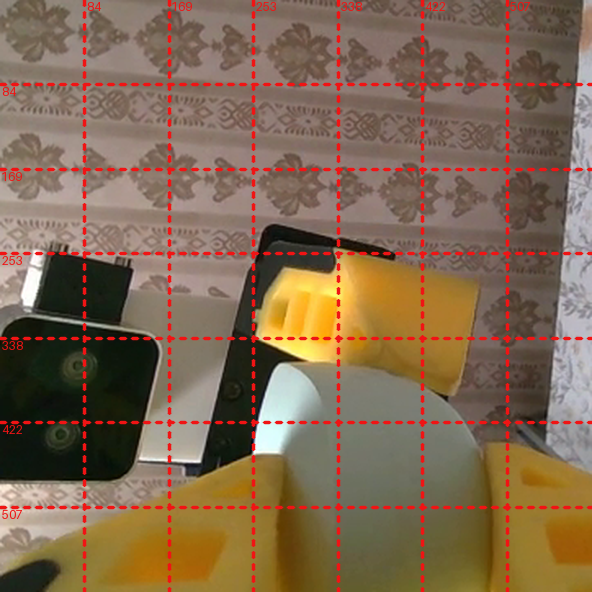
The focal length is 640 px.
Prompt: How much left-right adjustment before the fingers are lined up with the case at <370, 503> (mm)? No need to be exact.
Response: 2 to the left

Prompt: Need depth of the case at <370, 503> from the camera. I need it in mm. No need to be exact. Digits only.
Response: 78

